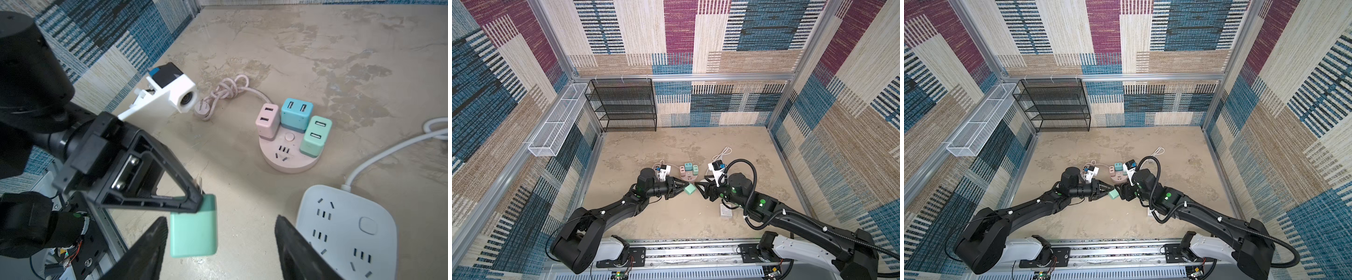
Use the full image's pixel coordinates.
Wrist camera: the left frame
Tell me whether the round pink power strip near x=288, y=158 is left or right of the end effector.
Right.
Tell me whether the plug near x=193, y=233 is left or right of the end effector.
Left.
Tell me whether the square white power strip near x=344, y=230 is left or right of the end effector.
Right.
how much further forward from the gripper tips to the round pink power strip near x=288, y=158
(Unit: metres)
Around 0.147 m to go.
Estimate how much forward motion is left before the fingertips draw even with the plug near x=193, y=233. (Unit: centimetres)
The plug near x=193, y=233 is 2.5 cm ahead.
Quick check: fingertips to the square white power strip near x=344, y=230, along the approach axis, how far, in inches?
Approximately 2.4 in.
